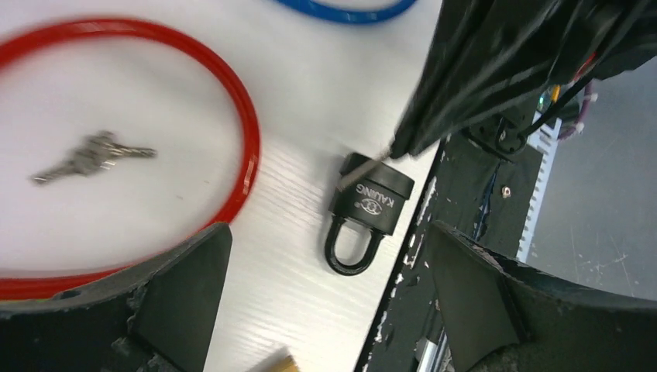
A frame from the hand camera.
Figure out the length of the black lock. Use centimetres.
My estimate is 8.8 centimetres.

